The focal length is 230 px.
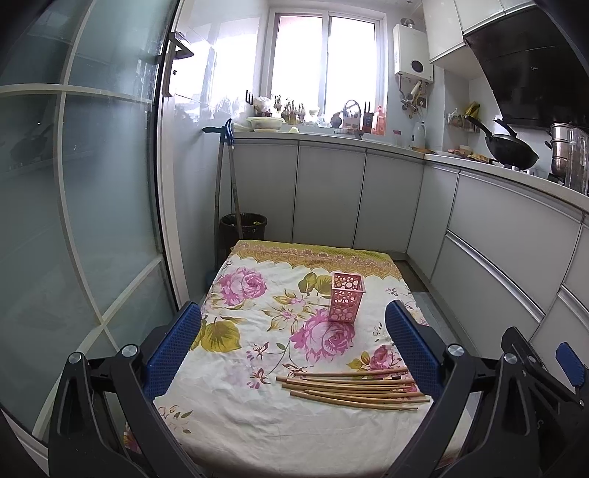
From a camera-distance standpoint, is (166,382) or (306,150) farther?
(306,150)

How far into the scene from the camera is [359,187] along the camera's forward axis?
1318mm

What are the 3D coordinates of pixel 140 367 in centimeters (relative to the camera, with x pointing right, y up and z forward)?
(-5.7, -4.7, 6.0)

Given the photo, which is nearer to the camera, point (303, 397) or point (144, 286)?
point (303, 397)

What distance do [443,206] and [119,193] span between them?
1.331 m

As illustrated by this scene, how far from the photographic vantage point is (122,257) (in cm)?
34.6

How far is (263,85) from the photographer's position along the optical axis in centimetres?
165.2

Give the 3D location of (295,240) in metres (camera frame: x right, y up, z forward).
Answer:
(0.008, 0.001, 1.474)

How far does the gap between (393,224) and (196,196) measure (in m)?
1.183

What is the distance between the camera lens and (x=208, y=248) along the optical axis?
1078mm

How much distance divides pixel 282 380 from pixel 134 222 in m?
0.427

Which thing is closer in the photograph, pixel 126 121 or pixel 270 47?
pixel 126 121

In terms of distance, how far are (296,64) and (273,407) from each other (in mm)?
2260

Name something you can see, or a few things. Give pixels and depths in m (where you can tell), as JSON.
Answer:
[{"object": "leaning mop", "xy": [218, 183], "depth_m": 0.912}, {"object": "floral cloth", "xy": [257, 423], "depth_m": 0.271}, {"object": "pink perforated square holder", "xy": [345, 297], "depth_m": 0.496}, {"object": "glass door", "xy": [74, 183]}, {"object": "black bin", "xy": [247, 228]}]

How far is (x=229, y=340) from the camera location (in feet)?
1.441

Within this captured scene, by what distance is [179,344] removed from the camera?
0.083 metres

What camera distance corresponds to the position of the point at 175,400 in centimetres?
27.6

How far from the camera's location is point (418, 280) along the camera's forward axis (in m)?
1.300
